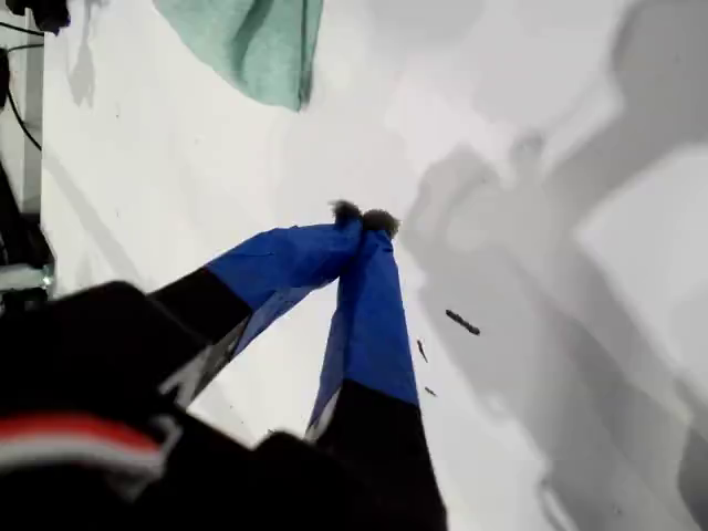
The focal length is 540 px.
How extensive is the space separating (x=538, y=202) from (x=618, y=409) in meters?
0.070

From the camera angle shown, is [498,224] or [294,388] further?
[294,388]

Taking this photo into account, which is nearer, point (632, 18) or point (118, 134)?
point (632, 18)

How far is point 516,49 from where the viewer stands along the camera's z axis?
0.603 feet

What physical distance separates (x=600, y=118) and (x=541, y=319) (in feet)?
0.217

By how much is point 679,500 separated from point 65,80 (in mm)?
492

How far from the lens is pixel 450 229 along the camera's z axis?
0.205 metres

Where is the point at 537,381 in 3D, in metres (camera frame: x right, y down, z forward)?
(0.064, 0.039, 0.187)

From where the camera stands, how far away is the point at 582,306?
0.174 metres

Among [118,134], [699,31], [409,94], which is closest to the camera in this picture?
[699,31]

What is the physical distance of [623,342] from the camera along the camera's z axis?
16.6 centimetres

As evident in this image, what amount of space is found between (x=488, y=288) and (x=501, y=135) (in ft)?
0.177

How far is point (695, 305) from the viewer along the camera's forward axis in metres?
0.153

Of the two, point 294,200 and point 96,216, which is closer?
point 294,200

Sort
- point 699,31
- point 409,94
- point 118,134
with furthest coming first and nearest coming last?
point 118,134, point 409,94, point 699,31

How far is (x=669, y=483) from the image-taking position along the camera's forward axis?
16.1cm

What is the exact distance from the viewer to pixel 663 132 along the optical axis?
156 millimetres

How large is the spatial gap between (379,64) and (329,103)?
3.2cm

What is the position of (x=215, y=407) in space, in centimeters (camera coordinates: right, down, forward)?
(-8.2, 8.5, 32.8)

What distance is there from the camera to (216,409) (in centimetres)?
32.8

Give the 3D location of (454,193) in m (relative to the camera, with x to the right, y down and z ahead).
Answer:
(0.039, -0.027, 0.203)

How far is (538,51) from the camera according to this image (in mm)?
178

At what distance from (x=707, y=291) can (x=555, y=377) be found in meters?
0.053
